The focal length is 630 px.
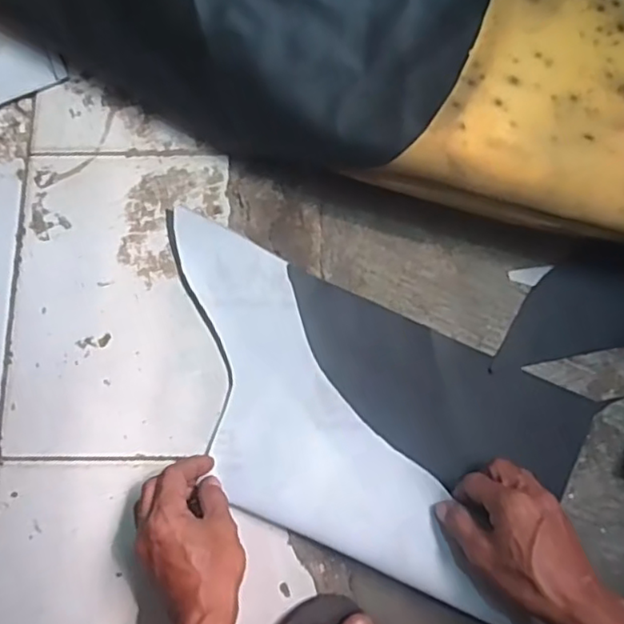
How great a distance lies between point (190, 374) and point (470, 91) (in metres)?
0.355

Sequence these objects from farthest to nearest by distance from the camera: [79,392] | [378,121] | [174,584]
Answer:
[79,392], [378,121], [174,584]

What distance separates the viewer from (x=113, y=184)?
617 mm

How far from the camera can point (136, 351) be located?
59.3 cm

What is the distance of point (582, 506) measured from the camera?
574mm

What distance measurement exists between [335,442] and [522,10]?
0.406 meters

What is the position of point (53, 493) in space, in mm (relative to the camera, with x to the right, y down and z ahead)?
(-232, 161, 569)

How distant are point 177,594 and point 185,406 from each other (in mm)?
168

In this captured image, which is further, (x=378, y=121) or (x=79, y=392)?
(x=79, y=392)

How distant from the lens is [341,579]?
57.0 centimetres

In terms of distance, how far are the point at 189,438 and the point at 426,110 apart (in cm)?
35.8

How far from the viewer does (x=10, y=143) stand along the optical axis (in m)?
0.630

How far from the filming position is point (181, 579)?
0.466 metres

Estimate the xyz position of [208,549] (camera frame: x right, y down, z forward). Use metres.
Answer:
(-0.079, 0.179, 0.485)

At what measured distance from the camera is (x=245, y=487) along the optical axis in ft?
1.863

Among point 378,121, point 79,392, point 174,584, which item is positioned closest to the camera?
point 174,584

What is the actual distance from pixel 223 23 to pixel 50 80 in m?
0.222

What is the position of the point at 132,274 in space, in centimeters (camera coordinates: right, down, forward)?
(-17.4, -3.7, 60.4)

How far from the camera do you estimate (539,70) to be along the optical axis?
20.25 inches

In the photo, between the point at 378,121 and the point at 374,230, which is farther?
the point at 374,230

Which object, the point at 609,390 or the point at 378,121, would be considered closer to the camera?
the point at 378,121

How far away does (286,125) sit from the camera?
21.74 inches

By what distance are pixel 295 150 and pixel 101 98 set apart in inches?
8.78
